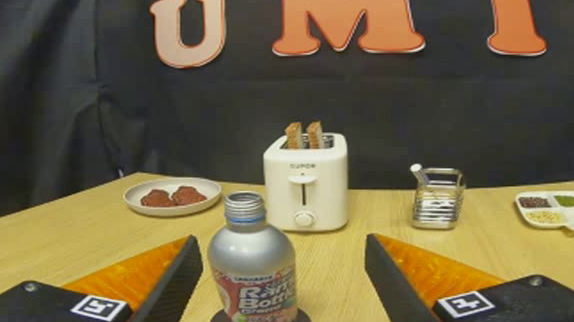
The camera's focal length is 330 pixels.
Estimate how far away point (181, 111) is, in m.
0.98
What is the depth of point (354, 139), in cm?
79.7
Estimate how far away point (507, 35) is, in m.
0.60
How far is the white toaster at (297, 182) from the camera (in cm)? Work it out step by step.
Physical size ≈ 13.3 cm
Endpoints: (265, 182), (347, 182)
Size in pixels = 347 − 265 = 82 px
Depth = focal length × physical size / size in pixels = 330 × 13.3 / 82 = 53.5 cm
